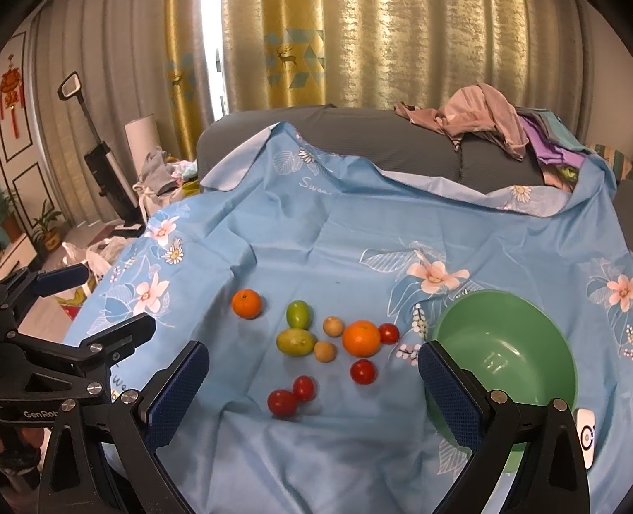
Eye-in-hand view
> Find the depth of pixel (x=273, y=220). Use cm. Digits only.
53.2
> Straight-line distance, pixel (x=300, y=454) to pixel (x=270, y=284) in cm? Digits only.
26.1
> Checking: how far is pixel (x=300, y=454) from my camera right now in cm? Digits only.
18.8
